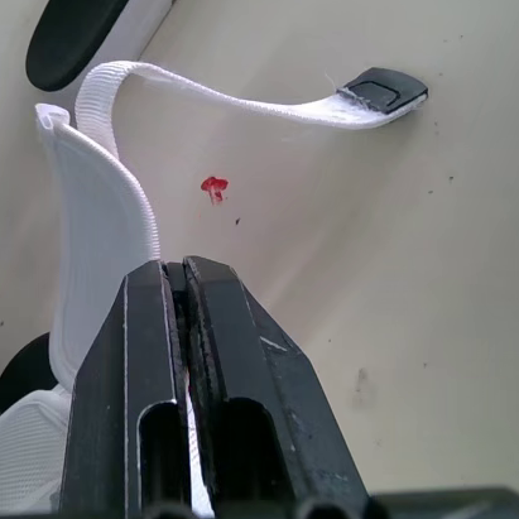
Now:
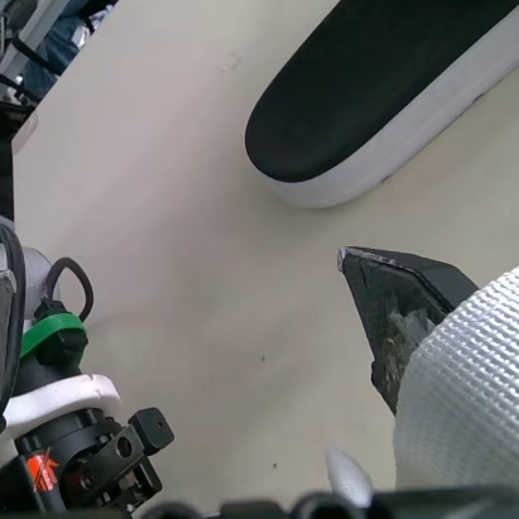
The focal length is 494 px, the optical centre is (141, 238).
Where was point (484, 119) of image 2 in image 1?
[181, 12]
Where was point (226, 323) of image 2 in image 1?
[36, 217]
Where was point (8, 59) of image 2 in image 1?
out of view
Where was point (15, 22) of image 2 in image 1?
out of view
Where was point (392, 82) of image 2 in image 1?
out of view
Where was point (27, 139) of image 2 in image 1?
out of view
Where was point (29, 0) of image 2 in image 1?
out of view
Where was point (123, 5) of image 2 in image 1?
out of view
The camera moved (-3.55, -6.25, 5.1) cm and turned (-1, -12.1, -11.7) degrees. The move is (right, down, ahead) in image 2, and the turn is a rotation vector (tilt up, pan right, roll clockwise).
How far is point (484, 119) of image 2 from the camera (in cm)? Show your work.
Same point in image 1: (181, 12)
Lens distortion: too large to triangulate
Depth by eye ≈ 18.5 cm
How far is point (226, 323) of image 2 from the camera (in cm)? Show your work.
Same point in image 1: (36, 217)
Lens distortion: small
Without the rotation = (36, 217) rotated by (1, 12.1, 11.7) degrees = (148, 199)
Disparity in y = 199 − 323 = -124 px
Pixels from centre = 199 − 238 = -39 px
Depth = (focal length × move down − pixels from centre × move ahead) / disparity = (494 × (-6.25) − (-39) × 5.1) / (-124) = (-3087.5 − (-198.9)) / (-124) = -2888.6 / (-124) = 23.3 cm
